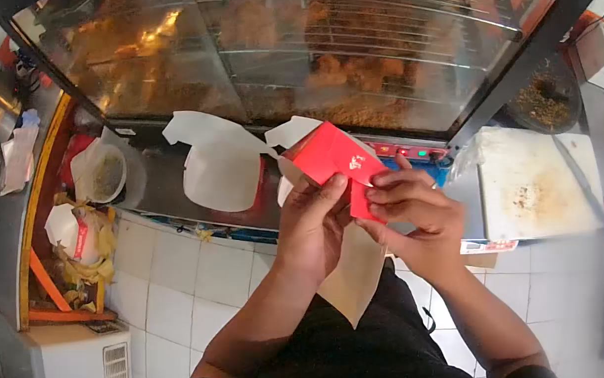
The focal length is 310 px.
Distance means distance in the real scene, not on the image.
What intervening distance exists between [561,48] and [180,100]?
1.152m

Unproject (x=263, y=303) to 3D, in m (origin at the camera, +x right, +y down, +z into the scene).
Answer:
(-0.050, 0.136, 0.348)

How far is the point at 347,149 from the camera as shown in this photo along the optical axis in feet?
1.073

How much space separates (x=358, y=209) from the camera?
12.15 inches

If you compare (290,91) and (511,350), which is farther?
(290,91)

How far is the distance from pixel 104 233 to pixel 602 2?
238.8cm

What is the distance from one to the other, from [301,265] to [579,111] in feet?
3.058

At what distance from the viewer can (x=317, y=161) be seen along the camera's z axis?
12.92 inches

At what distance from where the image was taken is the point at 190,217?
997mm

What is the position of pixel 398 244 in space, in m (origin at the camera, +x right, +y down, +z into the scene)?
(0.094, 0.056, 0.290)

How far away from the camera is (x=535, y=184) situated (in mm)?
617

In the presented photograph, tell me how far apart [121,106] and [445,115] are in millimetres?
787

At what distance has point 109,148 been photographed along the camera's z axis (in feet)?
2.384

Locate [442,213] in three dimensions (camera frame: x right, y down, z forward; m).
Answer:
(0.133, 0.025, 0.270)

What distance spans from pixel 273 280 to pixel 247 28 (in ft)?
1.225

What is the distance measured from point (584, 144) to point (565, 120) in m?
0.156

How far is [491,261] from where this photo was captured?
1.101 metres

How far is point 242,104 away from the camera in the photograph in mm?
616

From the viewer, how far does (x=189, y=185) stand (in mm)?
662
